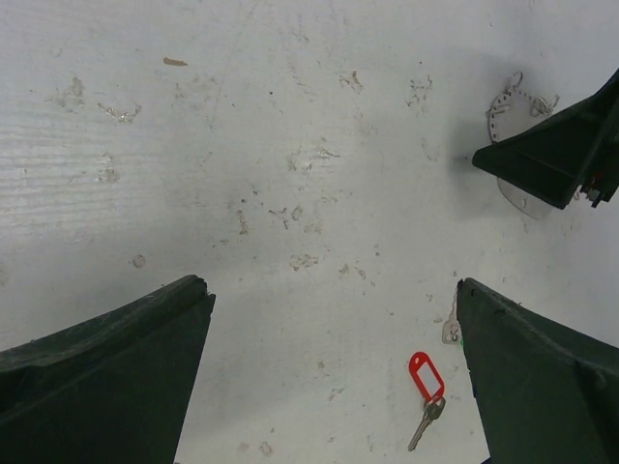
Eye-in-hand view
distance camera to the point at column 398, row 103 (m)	0.32
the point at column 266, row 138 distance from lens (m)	0.27
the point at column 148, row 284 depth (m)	0.23
